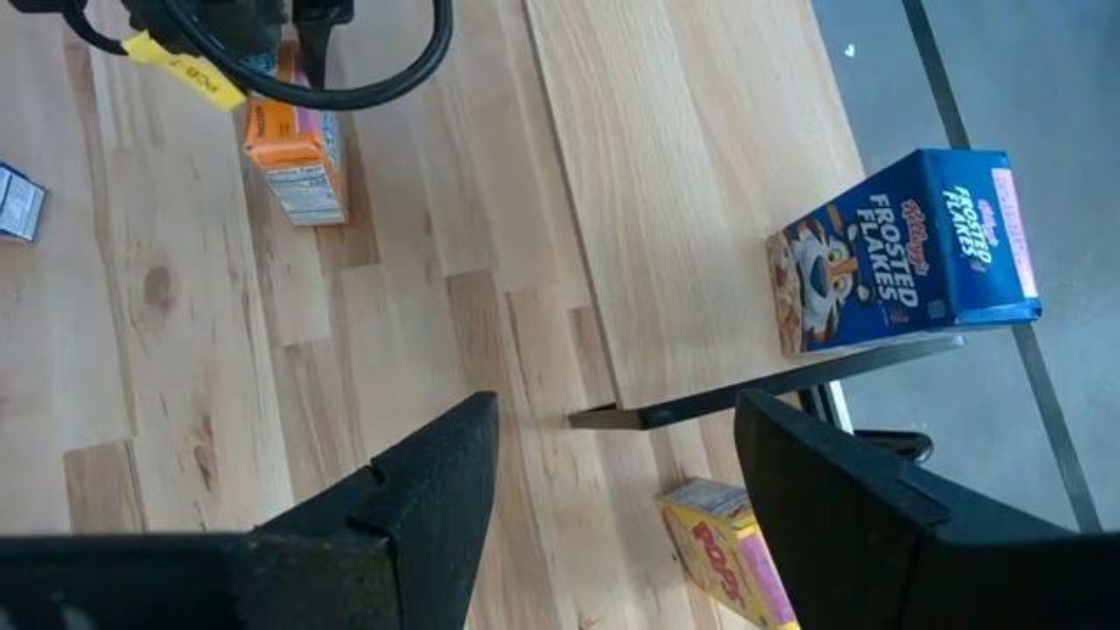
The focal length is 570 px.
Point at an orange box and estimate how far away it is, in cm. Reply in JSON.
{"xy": [293, 149], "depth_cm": 32.1}
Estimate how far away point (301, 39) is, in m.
0.300
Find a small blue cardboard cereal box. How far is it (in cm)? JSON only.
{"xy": [900, 263], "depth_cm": 24.3}
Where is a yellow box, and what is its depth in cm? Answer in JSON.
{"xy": [706, 510], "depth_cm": 37.1}
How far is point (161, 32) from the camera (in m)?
0.244
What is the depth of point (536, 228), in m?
0.469
